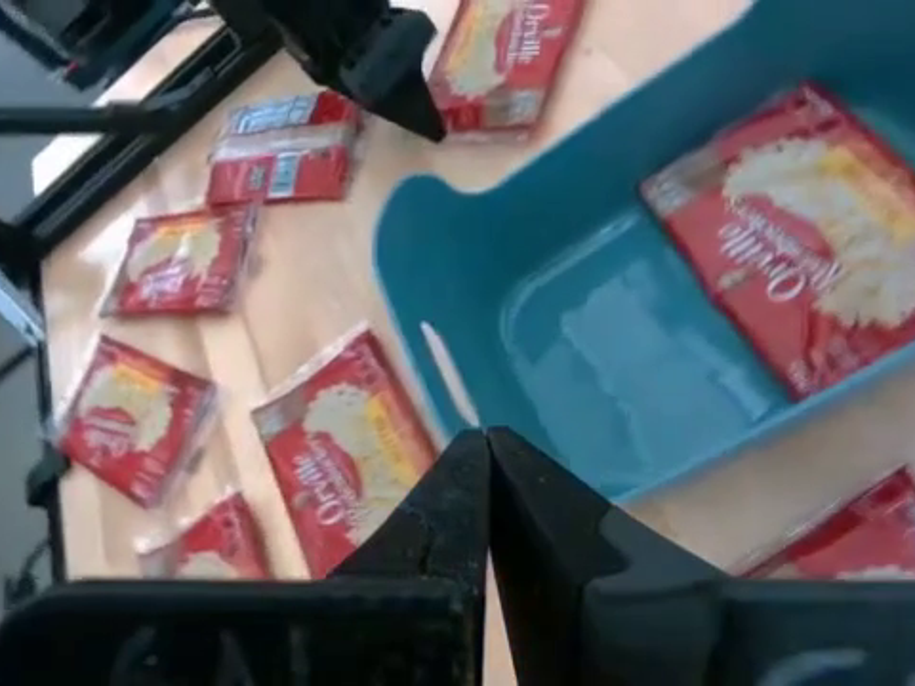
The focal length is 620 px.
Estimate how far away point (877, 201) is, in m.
0.284
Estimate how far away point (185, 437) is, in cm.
46.9
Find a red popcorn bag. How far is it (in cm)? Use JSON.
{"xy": [839, 258], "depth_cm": 28.5}
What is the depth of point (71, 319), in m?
0.613
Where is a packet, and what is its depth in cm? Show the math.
Position in the image: (136, 416)
Edge pixels: (103, 478), (165, 363)
Size in pixels = √((165 − 103)² + (478 − 363)²) = 131 px
Real size ≈ 10.3 cm
Depth = focal length × real size / size in pixels = 620 × 10.3 / 131 = 48.7 cm
